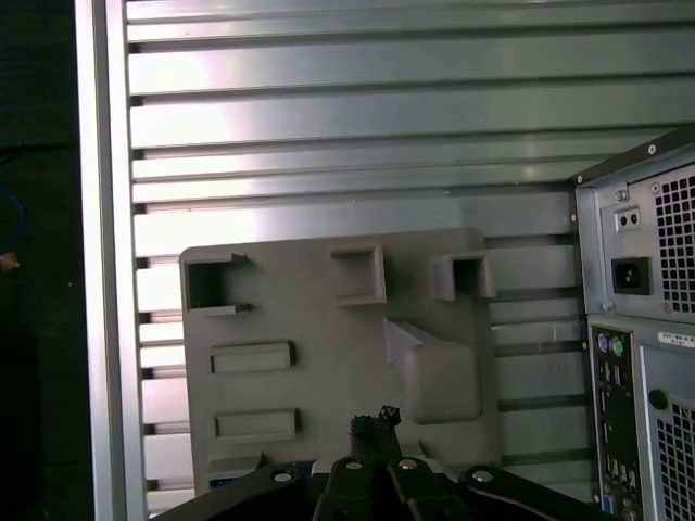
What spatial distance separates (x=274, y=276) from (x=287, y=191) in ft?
0.20

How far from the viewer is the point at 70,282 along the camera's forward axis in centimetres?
113.0

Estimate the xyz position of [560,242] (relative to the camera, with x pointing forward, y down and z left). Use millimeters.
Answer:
(319, -18, -160)

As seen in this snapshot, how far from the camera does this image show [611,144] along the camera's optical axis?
12.60 inches

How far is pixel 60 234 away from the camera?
113.5 cm

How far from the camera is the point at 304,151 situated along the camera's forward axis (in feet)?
1.03

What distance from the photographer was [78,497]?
3.627 feet

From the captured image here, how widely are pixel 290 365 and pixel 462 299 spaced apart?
5.10 inches

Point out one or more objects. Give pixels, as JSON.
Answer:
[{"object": "bluish strip", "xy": [222, 481]}]

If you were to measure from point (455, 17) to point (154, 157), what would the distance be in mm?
247

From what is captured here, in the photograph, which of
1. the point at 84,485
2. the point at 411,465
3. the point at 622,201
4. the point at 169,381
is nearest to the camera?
the point at 411,465

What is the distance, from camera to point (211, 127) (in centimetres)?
31.4

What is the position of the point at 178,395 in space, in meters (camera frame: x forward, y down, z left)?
(0.306, 0.093, 0.120)

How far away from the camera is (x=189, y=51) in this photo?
316 millimetres

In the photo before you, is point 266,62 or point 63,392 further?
point 63,392

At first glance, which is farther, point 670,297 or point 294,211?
point 294,211

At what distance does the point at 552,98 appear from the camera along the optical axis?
0.32m

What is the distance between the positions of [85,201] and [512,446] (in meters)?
0.36
